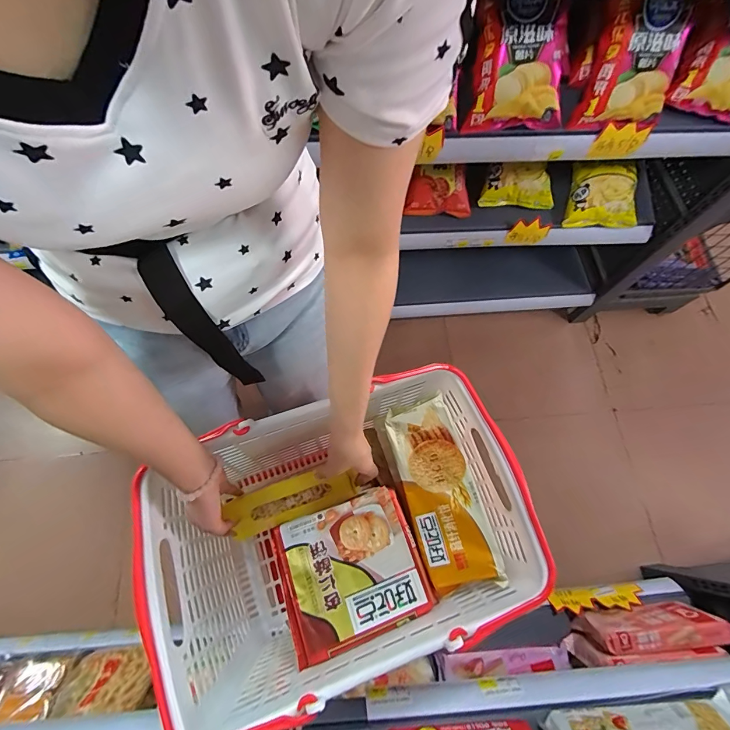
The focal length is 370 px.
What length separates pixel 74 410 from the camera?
0.296 m

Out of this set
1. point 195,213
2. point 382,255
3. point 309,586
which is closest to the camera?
point 195,213

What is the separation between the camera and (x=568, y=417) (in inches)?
48.26

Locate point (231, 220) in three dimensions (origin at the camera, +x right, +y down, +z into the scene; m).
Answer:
(-0.121, -0.131, 0.337)

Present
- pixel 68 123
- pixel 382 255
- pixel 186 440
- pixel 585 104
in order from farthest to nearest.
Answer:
pixel 585 104 > pixel 186 440 > pixel 382 255 > pixel 68 123

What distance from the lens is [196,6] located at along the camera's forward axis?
0.149 m

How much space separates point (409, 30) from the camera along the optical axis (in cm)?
17.6

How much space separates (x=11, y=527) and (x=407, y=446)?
1255 millimetres

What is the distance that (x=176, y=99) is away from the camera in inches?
6.96

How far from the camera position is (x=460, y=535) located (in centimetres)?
47.4

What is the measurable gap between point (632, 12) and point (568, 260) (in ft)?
2.183

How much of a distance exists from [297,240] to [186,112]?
0.207 metres

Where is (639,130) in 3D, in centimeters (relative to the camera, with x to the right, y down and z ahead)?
(47.7, -40.8, 64.8)

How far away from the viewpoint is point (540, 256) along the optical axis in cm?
112.7

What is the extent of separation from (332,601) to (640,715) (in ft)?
1.415

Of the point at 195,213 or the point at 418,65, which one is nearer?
the point at 418,65

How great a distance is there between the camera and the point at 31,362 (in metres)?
0.253

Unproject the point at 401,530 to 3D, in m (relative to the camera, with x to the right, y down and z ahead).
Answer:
(0.048, 0.217, 0.487)

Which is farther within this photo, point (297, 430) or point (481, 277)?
point (481, 277)

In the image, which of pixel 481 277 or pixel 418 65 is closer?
pixel 418 65

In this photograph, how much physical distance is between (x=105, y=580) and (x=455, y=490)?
1.087 meters

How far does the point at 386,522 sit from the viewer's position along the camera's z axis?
0.489 meters

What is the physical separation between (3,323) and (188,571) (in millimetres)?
380
